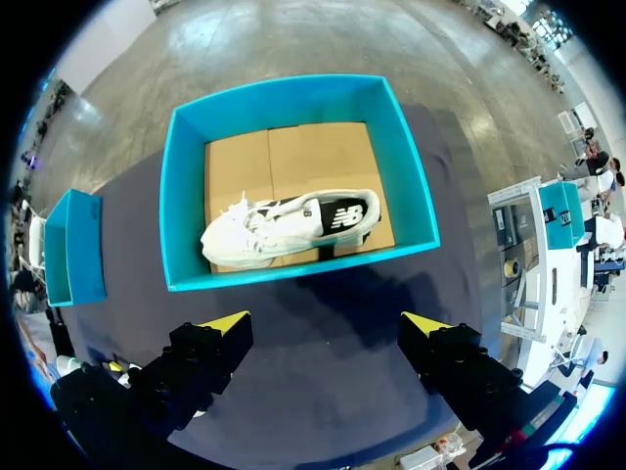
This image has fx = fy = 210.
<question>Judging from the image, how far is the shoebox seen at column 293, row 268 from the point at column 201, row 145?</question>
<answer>33.6 centimeters</answer>
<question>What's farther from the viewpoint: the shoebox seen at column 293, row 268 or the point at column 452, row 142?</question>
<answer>The point at column 452, row 142</answer>
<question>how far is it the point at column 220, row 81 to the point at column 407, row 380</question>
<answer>193.0 centimeters</answer>
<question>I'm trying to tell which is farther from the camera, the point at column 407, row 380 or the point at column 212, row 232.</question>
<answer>The point at column 407, row 380</answer>
